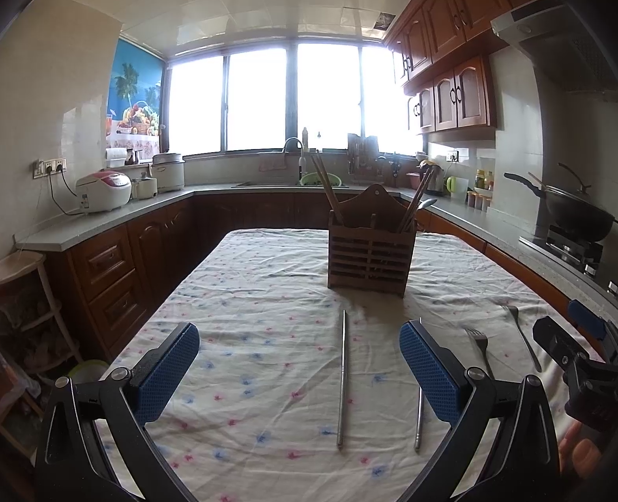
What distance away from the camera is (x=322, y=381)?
0.237m

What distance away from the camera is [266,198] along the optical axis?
154.6cm

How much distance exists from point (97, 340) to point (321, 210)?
144.8 cm

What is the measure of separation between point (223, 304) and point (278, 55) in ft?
8.106

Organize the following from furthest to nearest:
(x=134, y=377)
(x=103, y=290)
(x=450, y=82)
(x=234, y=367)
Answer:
1. (x=450, y=82)
2. (x=103, y=290)
3. (x=234, y=367)
4. (x=134, y=377)

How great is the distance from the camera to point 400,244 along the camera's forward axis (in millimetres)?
379

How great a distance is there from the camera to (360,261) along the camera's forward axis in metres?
0.408

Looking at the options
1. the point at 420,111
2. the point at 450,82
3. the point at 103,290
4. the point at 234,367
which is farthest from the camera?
the point at 420,111

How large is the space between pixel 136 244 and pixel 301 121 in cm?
178.3

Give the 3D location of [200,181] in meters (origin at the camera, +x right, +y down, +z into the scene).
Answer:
(-1.016, -0.654, 2.070)

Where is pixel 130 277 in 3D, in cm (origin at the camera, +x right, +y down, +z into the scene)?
(-83.0, 12.5, 91.5)

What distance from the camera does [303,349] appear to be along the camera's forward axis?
285 millimetres

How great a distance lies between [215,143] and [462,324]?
7.985 feet

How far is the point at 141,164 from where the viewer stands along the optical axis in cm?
151.7

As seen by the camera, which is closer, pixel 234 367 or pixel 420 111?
pixel 234 367

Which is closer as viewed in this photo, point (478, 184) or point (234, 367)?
point (234, 367)

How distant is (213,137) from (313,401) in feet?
8.058

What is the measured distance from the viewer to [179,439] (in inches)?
5.77

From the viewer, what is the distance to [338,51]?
178.2 centimetres

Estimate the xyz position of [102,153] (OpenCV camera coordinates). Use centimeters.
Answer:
(-137.9, -66.7, 109.7)

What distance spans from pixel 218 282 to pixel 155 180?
4.350 feet

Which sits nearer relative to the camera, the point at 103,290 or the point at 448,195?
the point at 103,290

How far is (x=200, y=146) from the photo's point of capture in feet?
6.938
